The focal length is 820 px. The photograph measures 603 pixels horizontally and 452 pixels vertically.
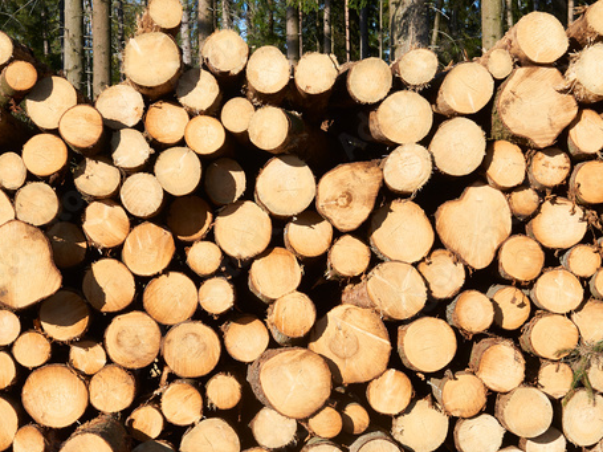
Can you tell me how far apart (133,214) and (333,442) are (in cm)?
137

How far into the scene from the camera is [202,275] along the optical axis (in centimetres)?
371

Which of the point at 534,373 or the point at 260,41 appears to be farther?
the point at 260,41

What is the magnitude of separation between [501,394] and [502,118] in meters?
1.24

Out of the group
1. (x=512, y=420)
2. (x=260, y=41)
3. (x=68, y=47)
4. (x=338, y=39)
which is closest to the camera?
(x=512, y=420)

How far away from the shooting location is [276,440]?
3.62 meters

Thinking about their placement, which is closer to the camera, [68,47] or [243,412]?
[243,412]

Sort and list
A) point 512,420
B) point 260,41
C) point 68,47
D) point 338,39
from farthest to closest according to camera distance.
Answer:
point 338,39 > point 260,41 > point 68,47 > point 512,420

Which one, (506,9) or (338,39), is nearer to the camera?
(506,9)

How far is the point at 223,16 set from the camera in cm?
1467

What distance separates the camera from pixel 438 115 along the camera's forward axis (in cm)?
381

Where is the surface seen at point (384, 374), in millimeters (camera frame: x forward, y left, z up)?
(3617, -374, -664)

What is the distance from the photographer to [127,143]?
11.7 feet

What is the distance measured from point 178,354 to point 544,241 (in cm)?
172

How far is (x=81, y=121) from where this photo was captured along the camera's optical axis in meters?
3.50

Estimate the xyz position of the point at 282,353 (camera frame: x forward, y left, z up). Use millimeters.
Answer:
(3521, 80, -552)

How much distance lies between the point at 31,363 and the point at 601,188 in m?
2.62

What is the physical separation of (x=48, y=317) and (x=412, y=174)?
1.71m

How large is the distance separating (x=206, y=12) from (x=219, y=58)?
6701 millimetres

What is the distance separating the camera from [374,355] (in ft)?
11.6

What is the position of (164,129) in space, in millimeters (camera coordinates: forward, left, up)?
(3601, 586, 412)

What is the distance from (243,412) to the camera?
3.93m

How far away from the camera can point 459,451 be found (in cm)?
390
